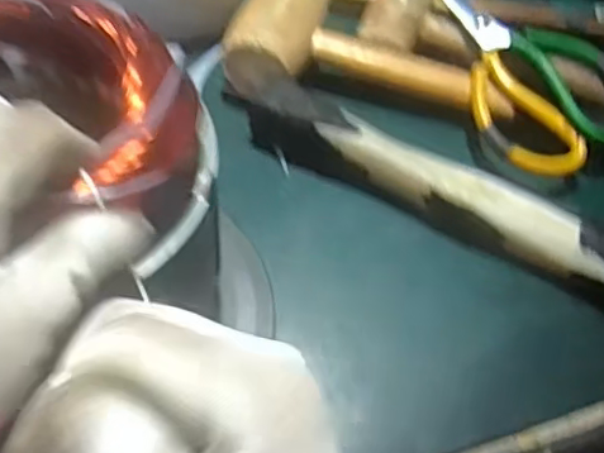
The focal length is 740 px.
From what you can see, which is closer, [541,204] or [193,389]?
[193,389]

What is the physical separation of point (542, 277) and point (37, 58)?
1.022 ft

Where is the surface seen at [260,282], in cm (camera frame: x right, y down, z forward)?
(-2.4, 3.3, 43.8)

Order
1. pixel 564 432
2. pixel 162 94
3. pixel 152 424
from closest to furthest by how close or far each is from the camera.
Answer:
pixel 152 424 → pixel 162 94 → pixel 564 432

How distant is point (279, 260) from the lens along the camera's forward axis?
0.47 meters

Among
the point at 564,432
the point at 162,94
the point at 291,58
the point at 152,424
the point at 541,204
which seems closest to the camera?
the point at 152,424

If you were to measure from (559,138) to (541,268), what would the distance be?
96 mm

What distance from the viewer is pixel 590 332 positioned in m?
0.45

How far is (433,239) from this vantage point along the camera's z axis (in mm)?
471

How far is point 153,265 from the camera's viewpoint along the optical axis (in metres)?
0.29

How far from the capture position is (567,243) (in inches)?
17.35

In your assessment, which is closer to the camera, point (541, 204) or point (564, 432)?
point (564, 432)

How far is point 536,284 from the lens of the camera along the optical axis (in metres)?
0.45

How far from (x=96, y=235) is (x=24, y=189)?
0.03m

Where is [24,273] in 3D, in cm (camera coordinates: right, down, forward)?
(-8.6, 1.5, 23.2)

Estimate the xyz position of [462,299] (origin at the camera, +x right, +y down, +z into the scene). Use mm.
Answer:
(98, 44, 457)

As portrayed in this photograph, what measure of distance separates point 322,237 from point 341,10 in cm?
21.3

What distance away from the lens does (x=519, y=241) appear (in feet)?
1.48

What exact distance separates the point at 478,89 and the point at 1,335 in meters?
0.37

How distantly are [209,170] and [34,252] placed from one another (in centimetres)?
9.7

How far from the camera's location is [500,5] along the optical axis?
587 mm

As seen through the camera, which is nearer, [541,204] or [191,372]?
[191,372]

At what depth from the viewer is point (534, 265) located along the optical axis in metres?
0.45
